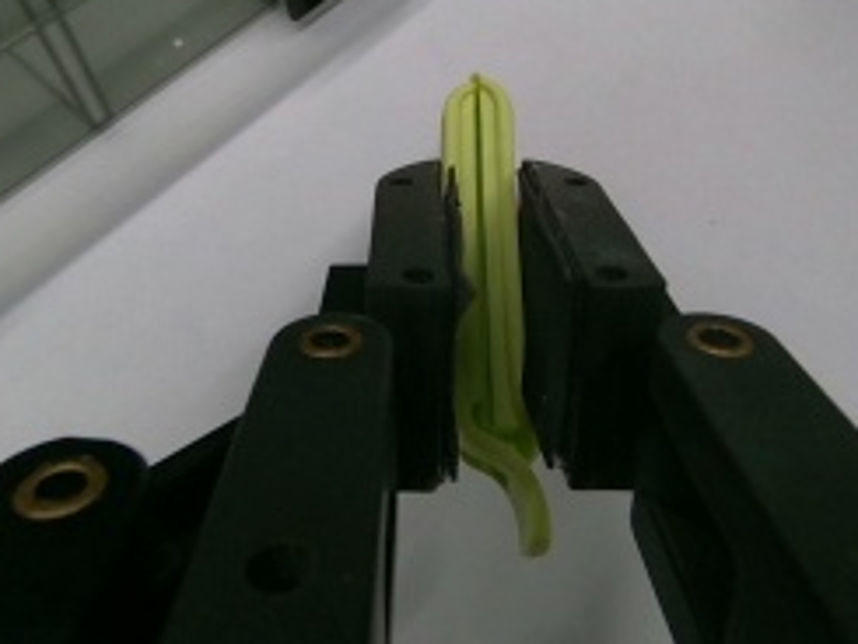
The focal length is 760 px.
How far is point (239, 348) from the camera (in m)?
0.133
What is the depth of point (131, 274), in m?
0.140
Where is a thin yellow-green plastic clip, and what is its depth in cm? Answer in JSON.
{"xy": [499, 446], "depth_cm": 8.9}
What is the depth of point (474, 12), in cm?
17.7
